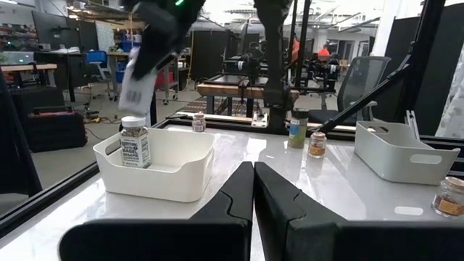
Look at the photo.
Operator: From the camera's view, does the white cap seen at (131, 122) add to the count of things on the gripper's left side?
a. no
b. yes
Robot: b
Operator: The white cap seen at (131, 122) gets reached by a sideways scan starting at the image centre if the scan goes which way, left or right?
a. right
b. left
Robot: b
